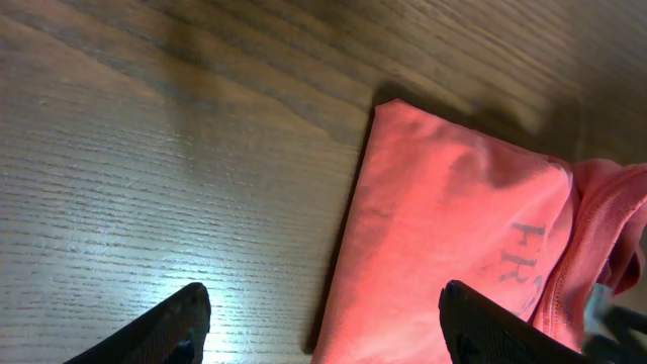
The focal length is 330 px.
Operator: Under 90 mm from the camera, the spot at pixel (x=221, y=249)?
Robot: No
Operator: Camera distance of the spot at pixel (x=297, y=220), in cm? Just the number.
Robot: 19.7
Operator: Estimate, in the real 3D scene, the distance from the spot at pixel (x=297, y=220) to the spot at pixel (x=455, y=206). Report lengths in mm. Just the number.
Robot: 93
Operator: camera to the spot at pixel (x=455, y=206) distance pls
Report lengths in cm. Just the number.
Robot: 19.1
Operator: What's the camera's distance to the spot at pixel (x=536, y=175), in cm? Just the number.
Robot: 19.2
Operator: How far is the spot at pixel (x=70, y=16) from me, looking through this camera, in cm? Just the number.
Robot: 13.7
